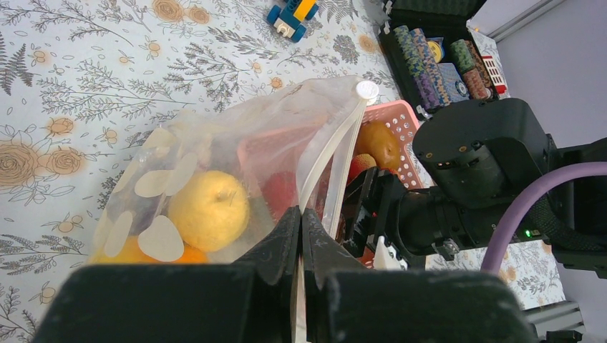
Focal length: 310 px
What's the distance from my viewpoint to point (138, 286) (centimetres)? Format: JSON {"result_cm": 3.2}
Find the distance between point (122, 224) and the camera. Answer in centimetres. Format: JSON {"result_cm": 29.8}
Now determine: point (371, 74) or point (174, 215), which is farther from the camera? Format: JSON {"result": "point (371, 74)"}
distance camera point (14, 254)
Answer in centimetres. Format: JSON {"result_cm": 27.6}
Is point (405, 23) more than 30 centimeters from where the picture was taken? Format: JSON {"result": true}
